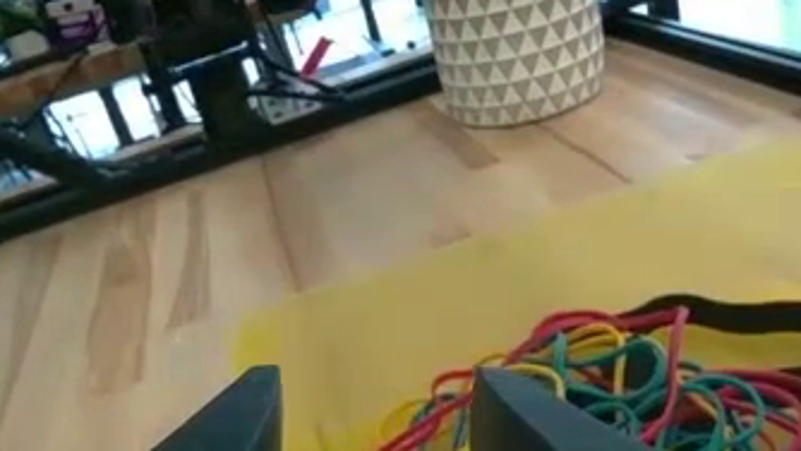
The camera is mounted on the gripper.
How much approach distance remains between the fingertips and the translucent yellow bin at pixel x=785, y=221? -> Something like 9.0 inches.
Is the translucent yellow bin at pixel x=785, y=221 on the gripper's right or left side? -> I'm going with right.
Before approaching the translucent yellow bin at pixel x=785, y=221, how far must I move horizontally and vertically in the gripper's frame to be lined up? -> Go 7.6 inches to the right and 1.6 inches down.
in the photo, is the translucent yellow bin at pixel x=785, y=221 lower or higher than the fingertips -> The translucent yellow bin at pixel x=785, y=221 is higher in the photo.
